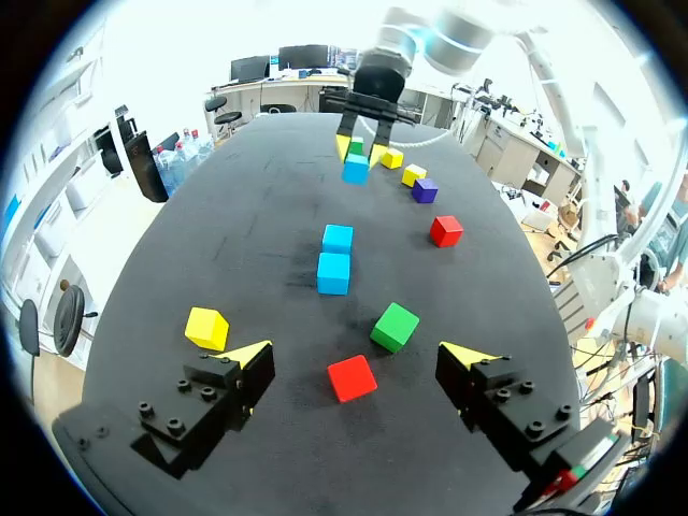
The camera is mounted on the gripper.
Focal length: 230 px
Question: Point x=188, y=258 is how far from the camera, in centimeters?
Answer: 23.7 centimeters.

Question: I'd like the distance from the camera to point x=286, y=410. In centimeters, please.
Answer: 15.5 centimeters.

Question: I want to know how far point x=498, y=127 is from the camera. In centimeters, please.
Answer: 141.8 centimeters.

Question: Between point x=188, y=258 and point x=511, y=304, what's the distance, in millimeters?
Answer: 425 millimeters.

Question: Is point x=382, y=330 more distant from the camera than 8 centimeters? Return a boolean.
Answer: True

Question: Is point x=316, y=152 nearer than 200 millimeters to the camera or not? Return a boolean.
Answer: False

